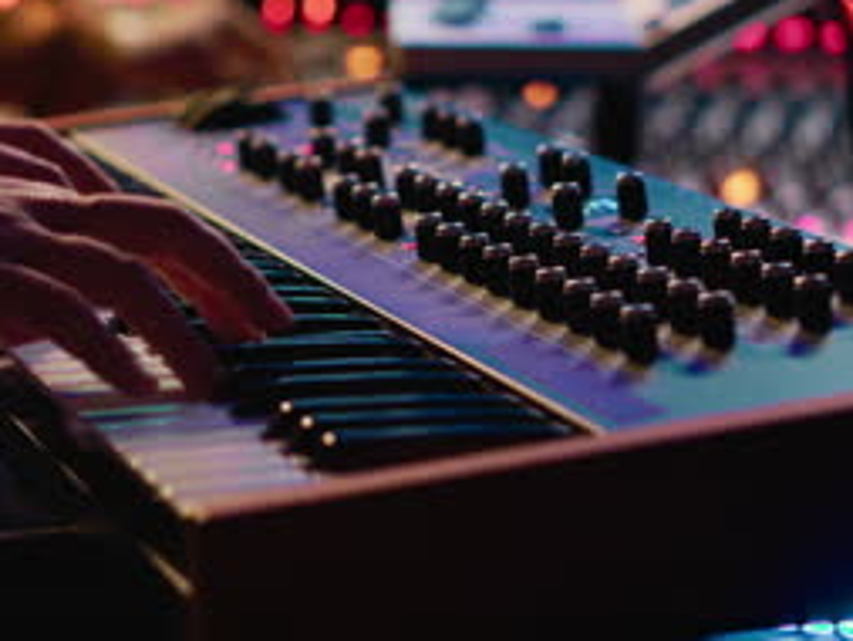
the black piano key at (419, 443) - width ... 0.9cm
depth of the black piano key at (419, 443) ... 85.4cm
